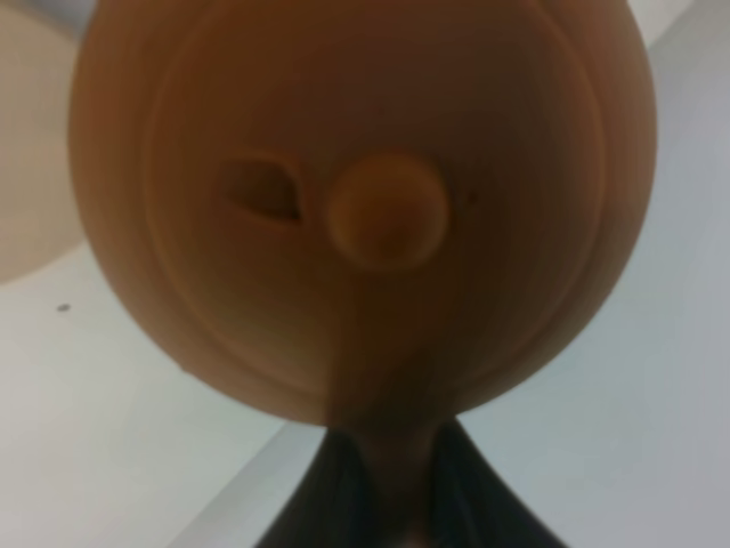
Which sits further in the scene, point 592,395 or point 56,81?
point 592,395

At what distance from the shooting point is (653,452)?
0.313m

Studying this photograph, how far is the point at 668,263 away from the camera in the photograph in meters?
0.309

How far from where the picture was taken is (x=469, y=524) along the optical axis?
0.274ft

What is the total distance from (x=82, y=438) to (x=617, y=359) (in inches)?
10.07

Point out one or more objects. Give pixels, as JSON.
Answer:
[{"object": "brown teapot", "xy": [365, 206]}]

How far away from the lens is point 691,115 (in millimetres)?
318

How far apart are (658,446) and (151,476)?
253 millimetres

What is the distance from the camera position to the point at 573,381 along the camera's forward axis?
327 millimetres

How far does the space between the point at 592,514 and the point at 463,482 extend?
0.272 m

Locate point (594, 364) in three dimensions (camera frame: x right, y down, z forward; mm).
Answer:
(107, 40, 320)

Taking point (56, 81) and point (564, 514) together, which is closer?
point (56, 81)

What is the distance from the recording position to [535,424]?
1.117 ft

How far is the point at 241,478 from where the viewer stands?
379mm

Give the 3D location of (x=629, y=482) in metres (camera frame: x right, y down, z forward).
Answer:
(0.123, 0.094, 0.320)

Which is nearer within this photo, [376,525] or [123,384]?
[376,525]

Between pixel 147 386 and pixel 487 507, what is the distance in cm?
27.1

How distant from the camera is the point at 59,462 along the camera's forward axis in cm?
33.9
